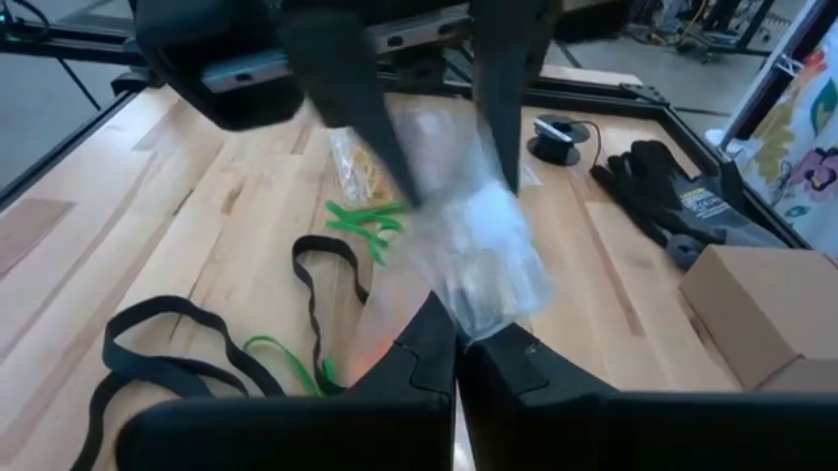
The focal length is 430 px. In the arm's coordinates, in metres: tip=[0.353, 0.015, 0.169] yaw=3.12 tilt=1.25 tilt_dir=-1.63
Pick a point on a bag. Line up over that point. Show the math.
Bag: pixel (478, 301)
Where the gripper would land: below the image
Error right in the image ≈ 0.001 m
Error up in the image ≈ -0.011 m, after correcting for the viewing angle (in raw pixels, the point is above the landing spot)
Image right, in the arm's axes = (cos(yaw), sin(yaw)) = (cos(3.12), sin(3.12)) = (-1.000, 0.022)
Image up, in the arm's axes = (-sin(yaw), cos(yaw)) = (-0.022, -1.000)
Move = error right * image right + error up * image up = 0.001 * (-1.000, 0.022) + (-0.011) * (-0.022, -1.000) = (-0.001, 0.011) m
Target = tip + move = (0.353, 0.015) + (-0.001, 0.011) = (0.352, 0.026) m
Distance to move = sqrt((-0.001)^2 + 0.011^2) = 0.011 m
Lined up before the move (within 0.02 m)? 0.011 < 0.02, so yes
